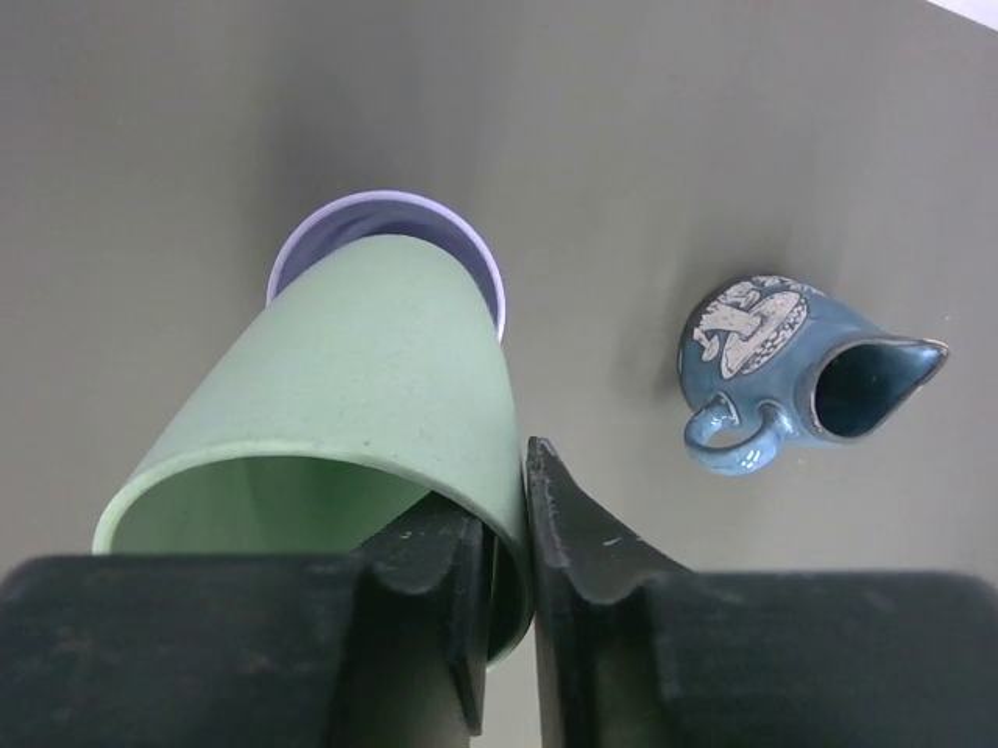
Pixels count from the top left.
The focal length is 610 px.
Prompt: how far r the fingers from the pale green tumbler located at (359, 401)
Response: 0.056 metres

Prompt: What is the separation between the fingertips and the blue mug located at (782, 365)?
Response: 0.185 metres

